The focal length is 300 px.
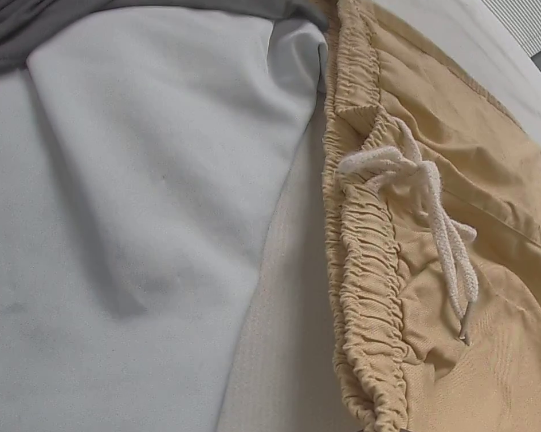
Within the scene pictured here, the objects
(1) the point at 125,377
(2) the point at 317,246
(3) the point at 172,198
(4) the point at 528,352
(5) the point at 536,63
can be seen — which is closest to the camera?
(1) the point at 125,377

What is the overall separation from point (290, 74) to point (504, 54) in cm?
69.6

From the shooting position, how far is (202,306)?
11.0cm

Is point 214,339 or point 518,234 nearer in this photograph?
point 214,339

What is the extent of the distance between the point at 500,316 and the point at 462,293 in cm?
9.7

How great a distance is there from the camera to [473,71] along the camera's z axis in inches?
13.76

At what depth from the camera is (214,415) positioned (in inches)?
3.75

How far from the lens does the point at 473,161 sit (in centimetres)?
19.8

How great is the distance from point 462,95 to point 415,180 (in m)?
0.248

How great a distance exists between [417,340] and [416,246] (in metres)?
0.044

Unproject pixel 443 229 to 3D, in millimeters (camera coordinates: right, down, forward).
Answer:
(78, 4, 120)

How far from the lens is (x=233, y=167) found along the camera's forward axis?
0.441 ft

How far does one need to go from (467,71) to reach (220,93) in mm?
370

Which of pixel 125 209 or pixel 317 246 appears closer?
pixel 125 209

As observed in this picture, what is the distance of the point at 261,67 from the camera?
0.159 meters

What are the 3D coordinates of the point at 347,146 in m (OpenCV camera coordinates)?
(0.037, -0.036, 0.149)

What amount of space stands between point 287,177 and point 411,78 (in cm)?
12.5

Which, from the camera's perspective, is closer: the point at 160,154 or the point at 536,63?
the point at 160,154

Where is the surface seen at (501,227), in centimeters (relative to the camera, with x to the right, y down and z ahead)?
(17.2, 0.2, 18.1)

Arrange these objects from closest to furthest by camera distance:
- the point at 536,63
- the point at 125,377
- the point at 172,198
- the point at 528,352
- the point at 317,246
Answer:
the point at 125,377 < the point at 172,198 < the point at 317,246 < the point at 528,352 < the point at 536,63

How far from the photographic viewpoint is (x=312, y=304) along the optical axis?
133 mm

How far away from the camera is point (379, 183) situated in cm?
13.0

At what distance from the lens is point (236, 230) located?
12.5 cm
